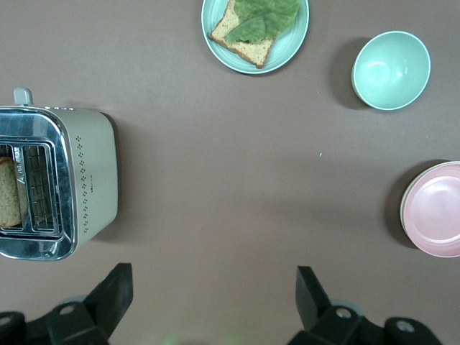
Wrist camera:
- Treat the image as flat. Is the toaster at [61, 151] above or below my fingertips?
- above
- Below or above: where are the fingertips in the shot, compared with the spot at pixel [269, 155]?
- below
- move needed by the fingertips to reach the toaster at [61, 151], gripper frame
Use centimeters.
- left 25.0 cm, up 7.6 cm, forward 26.4 cm
